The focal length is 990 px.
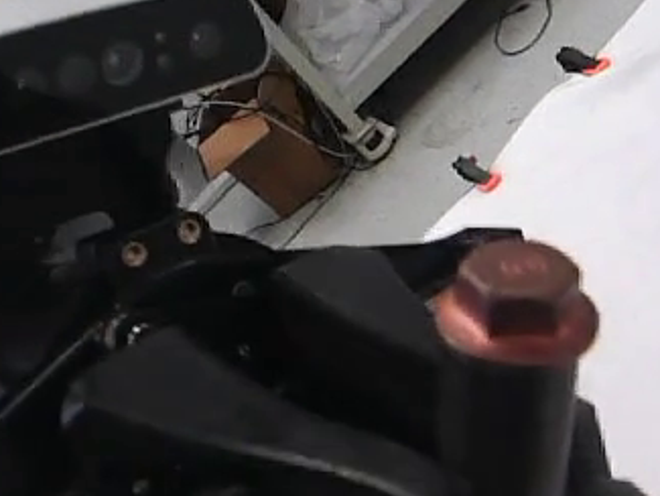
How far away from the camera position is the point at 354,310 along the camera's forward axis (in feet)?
0.55

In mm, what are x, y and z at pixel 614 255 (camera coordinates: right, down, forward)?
(183, 5, 631)

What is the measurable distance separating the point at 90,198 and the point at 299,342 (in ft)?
0.19

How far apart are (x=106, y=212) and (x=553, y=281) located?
106mm

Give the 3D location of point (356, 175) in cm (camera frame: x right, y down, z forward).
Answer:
(7.2, -19.6, 271.2)

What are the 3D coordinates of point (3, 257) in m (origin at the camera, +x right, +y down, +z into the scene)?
(-0.064, 0.002, 0.201)

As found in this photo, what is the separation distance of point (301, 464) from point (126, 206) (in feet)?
0.28

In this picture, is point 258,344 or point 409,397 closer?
point 409,397

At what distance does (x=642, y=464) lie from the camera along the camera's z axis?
20.12 inches

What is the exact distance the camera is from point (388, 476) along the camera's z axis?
0.445ft

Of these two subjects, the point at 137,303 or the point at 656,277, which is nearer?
the point at 137,303

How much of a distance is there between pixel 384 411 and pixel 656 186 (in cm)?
52.9

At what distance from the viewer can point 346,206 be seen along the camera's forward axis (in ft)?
8.63

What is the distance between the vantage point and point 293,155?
8.687 ft

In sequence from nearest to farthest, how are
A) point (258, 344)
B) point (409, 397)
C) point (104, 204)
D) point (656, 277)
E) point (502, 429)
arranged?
point (502, 429) → point (409, 397) → point (258, 344) → point (104, 204) → point (656, 277)

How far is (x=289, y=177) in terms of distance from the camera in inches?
105.93

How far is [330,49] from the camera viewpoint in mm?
2693

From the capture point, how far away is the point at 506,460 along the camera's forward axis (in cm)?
13.2

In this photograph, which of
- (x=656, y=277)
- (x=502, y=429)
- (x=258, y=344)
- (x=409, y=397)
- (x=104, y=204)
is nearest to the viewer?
(x=502, y=429)

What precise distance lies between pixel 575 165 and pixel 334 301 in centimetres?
58.6

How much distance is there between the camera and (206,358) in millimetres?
163

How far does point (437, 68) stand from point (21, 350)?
2.70 m

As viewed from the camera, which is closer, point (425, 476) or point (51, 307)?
point (425, 476)
